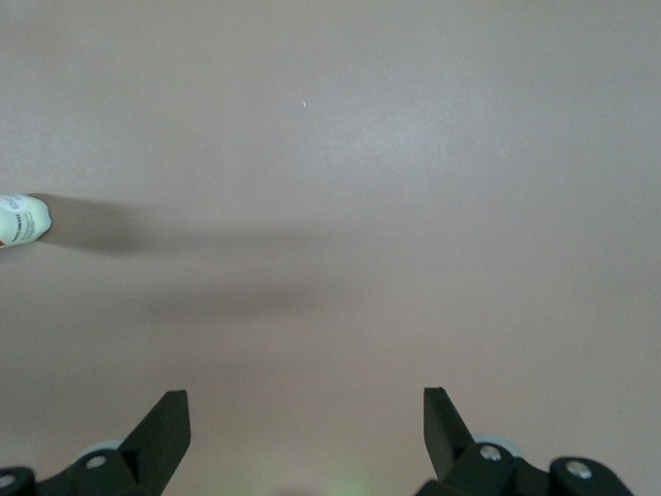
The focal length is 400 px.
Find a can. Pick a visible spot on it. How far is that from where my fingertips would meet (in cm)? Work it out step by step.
Where the fingertips would meet: at (306, 395), depth ≈ 16.4 cm
Can: at (20, 218), depth ≈ 52.8 cm
Forward = object depth − fingertip depth = 52.8 − 16.4 = 36.4 cm
Right of the fingertips ≈ -40.7 cm
Down from the fingertips ≈ -10.1 cm
Straight-line distance = √(forward² + right² + down²) = √(36.4² + (-40.7)² + (-10.1)²) = 55.5 cm
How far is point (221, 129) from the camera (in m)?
0.582
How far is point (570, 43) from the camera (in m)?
0.568
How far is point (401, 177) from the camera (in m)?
0.599
